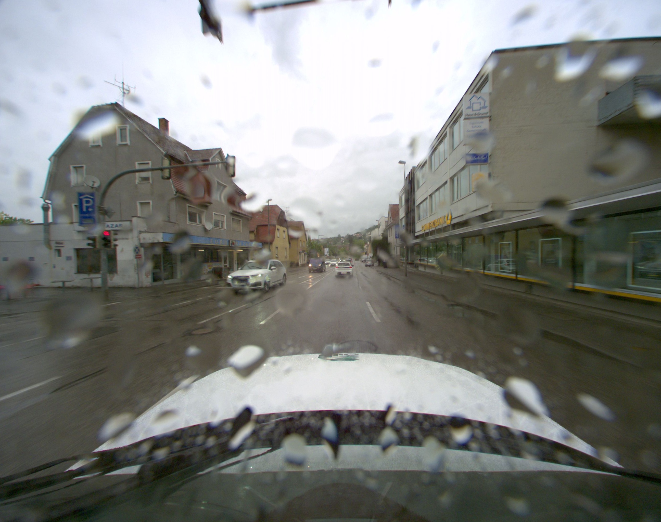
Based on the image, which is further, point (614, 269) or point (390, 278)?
point (390, 278)

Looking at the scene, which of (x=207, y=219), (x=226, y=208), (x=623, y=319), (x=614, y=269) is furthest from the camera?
(x=226, y=208)

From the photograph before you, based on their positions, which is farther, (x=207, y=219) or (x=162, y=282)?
(x=207, y=219)

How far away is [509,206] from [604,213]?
5.47 metres

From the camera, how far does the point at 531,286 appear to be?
30.7 ft

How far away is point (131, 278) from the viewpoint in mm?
15179

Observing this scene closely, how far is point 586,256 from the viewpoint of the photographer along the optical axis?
7.01 metres

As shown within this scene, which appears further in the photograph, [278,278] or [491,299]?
[278,278]

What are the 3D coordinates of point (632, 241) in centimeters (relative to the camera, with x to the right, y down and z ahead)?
(784, -47, 652)

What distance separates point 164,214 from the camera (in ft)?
59.2

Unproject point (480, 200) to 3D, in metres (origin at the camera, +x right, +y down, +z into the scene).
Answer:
(7.33, -2.92, 12.47)

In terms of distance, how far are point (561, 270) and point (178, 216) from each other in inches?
860

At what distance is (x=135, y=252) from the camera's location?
14694 millimetres

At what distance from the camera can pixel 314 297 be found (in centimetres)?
1087

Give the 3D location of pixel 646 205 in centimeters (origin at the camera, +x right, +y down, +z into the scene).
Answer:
(641, -110, 510)

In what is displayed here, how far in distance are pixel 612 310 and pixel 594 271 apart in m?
1.06

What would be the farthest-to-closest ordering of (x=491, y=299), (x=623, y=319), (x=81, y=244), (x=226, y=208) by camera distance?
(x=226, y=208) > (x=81, y=244) > (x=491, y=299) > (x=623, y=319)

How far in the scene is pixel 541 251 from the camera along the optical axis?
861 cm

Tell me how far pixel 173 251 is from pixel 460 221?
1967 cm

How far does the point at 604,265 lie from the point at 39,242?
2775 centimetres

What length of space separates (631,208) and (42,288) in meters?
27.1

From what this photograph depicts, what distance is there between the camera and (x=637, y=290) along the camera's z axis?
21.1 ft

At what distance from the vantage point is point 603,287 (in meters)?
6.60
